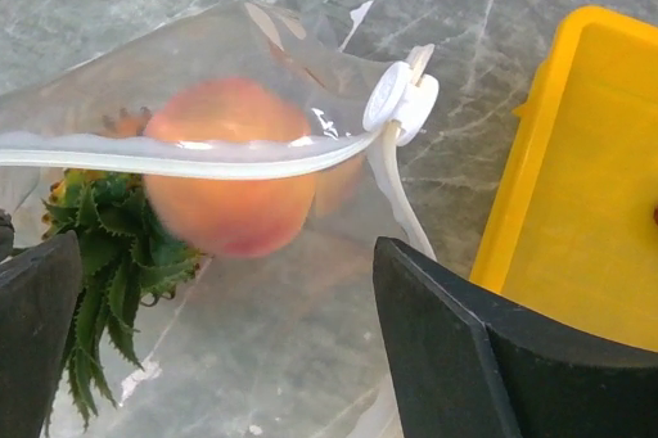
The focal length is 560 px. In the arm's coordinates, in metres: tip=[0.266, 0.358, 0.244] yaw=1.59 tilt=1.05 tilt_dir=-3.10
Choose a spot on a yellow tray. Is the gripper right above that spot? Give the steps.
Yellow tray: pixel (653, 113)
Where the gripper would land: (255, 268)
Error right in the picture ≈ 0.280 m
Error up in the picture ≈ 0.109 m
Picture right, in the arm's axes = (cos(yaw), sin(yaw)) = (cos(1.59), sin(1.59)) = (-0.019, 1.000)
Picture up, in the arm's axes = (-sin(yaw), cos(yaw)) = (-1.000, -0.019)
Move = error right * picture right + error up * picture up = 0.280 * (-0.019, 1.000) + 0.109 * (-1.000, -0.019) = (-0.114, 0.278) m
New position = tip + move = (0.266, 0.358) + (-0.114, 0.278) = (0.152, 0.636) m
Distance to move = sqrt((-0.114)^2 + 0.278^2) = 0.300 m
Lined up (within 0.02 m)? 0.300 >= 0.02, so no
